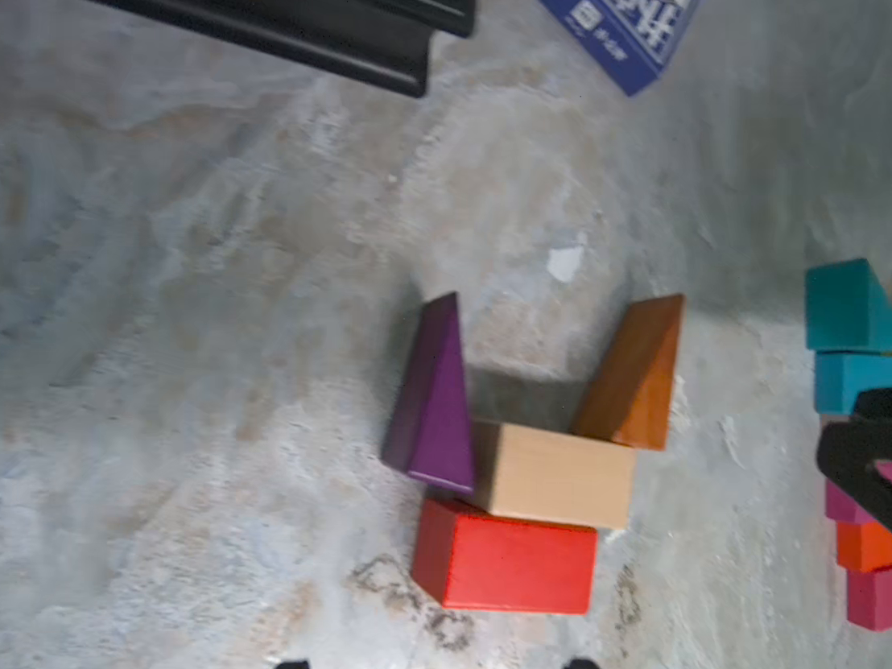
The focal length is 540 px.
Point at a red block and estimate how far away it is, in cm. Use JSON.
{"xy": [487, 561], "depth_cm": 18.1}
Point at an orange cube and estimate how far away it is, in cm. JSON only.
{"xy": [869, 547], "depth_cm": 28.5}
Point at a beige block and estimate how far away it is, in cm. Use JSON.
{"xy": [551, 477], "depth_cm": 18.9}
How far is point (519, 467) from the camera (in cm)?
18.4
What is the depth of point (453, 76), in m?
0.206
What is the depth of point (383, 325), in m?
0.196
